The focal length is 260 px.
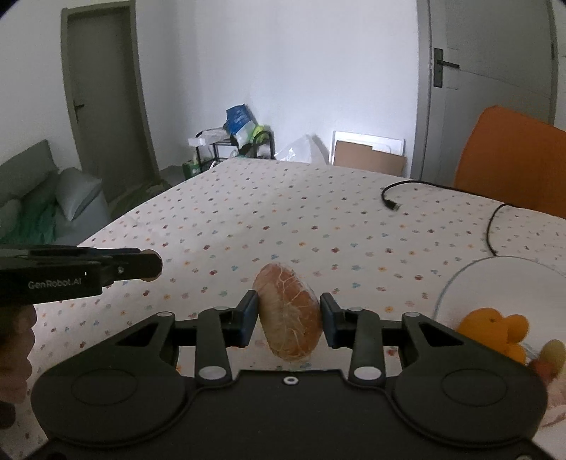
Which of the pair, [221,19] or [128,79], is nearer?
[221,19]

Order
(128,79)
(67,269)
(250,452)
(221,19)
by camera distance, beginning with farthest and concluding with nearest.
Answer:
(128,79) > (221,19) > (67,269) > (250,452)

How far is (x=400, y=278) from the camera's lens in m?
0.222

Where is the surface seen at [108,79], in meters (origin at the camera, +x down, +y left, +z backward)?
(-1.405, 1.659, -1.655)

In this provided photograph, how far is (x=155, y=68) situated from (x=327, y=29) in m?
1.655

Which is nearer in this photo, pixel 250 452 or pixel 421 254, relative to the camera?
pixel 250 452

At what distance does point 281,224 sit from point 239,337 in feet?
0.735

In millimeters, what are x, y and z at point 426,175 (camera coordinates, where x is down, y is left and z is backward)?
(-352, -796, -1396)

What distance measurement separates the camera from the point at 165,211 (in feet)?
1.180

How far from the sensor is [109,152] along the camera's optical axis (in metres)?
1.928

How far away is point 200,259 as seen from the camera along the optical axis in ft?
0.867

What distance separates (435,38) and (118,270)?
159.7cm

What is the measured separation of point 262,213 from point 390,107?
1358 millimetres

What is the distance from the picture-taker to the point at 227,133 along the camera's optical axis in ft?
5.936

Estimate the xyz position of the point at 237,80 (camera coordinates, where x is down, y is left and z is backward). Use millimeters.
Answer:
(-1125, 398, -1669)

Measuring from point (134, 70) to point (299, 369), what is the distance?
107.23 inches

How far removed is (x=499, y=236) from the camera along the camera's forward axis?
0.851 feet

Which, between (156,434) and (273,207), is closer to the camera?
(156,434)

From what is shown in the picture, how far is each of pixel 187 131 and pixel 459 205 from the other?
7.656 ft

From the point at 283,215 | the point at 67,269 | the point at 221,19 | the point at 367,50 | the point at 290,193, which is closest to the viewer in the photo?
the point at 67,269

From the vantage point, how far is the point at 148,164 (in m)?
2.317

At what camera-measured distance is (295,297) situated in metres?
0.120

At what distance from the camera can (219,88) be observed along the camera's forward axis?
176.8cm
